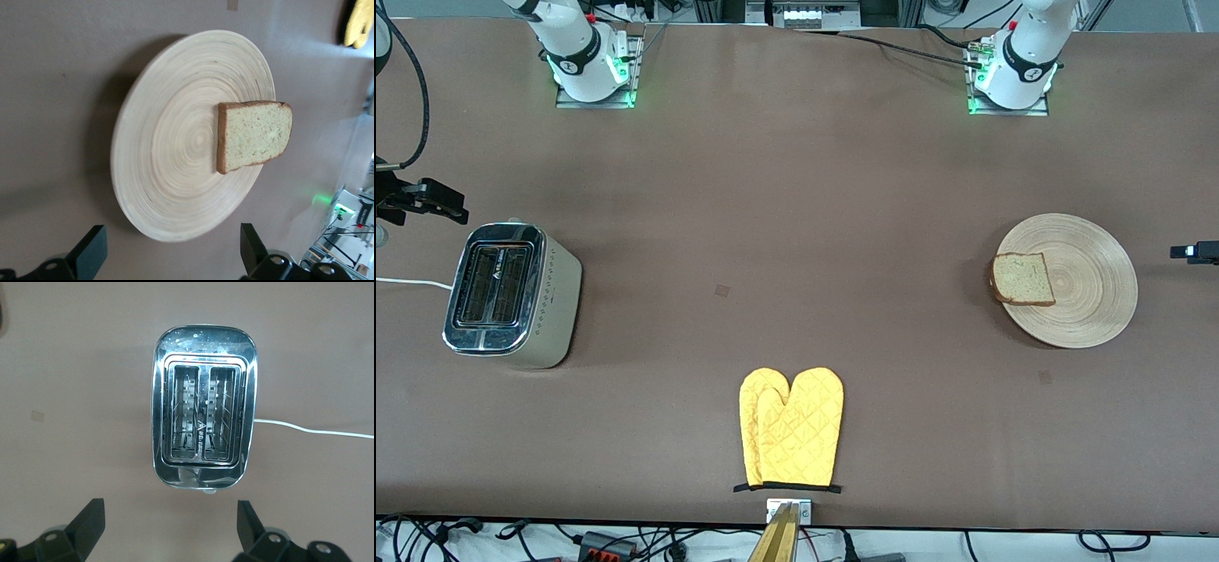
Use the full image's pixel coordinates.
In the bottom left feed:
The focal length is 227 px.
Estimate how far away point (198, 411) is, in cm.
33.7
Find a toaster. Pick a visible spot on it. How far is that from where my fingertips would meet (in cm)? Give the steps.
Where the fingertips would meet: pixel (173, 504), depth ≈ 16.4 cm
Toaster: pixel (202, 422), depth ≈ 33.9 cm
Ahead = object depth - fingertip depth = 33.9 - 16.4 = 17.5 cm
Right of the fingertips ≈ 3.3 cm
Down from the fingertips ≈ -6.1 cm
Straight-line distance = √(ahead² + right² + down²) = √(17.5² + 3.3² + (-6.1)²) = 18.8 cm
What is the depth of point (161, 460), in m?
0.35
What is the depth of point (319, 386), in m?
0.50
